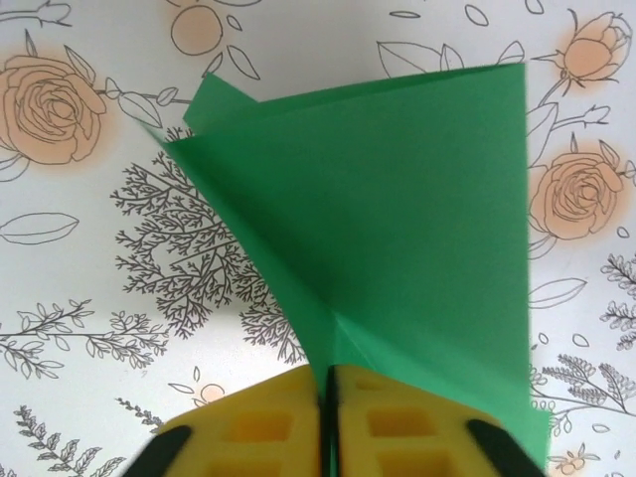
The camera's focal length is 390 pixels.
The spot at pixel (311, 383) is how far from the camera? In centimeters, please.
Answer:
7.8 cm
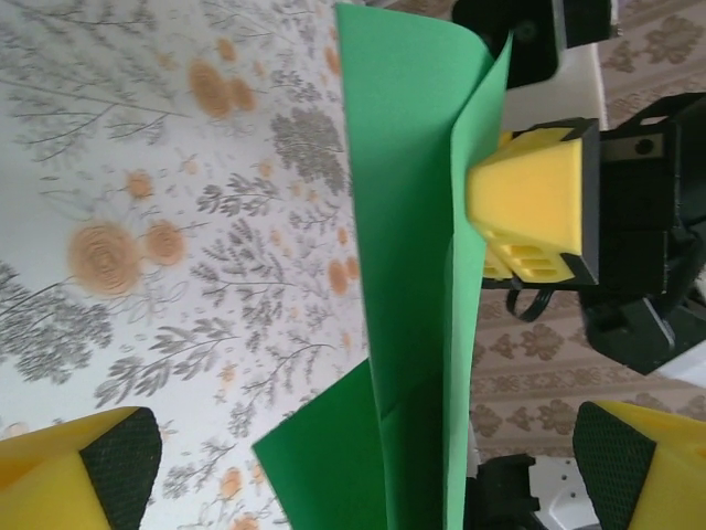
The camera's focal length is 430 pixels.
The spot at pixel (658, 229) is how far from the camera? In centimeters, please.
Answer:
16.3 cm
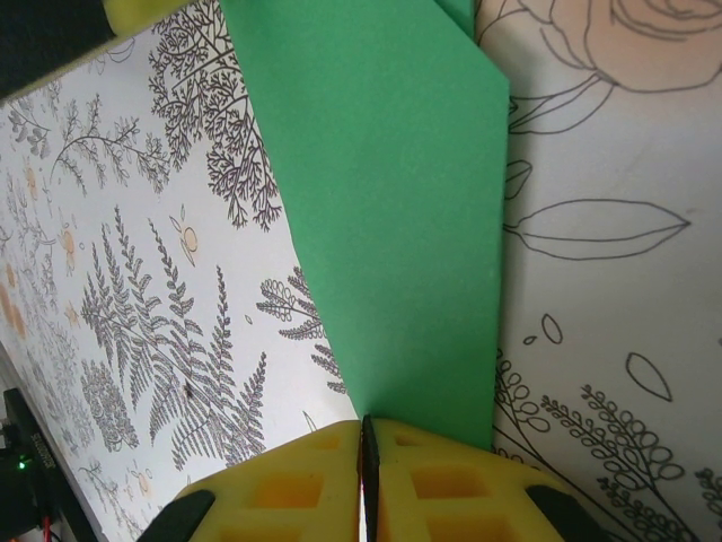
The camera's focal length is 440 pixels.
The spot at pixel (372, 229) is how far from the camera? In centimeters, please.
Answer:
8.1 cm
